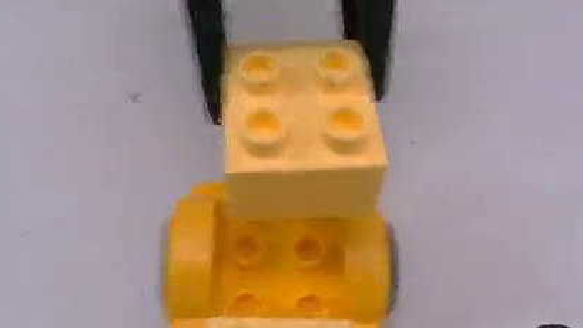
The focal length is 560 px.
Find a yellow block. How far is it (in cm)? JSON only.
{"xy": [305, 149], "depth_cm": 11.1}
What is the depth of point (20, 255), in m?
0.171
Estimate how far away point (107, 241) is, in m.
0.174
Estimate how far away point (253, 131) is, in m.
0.112
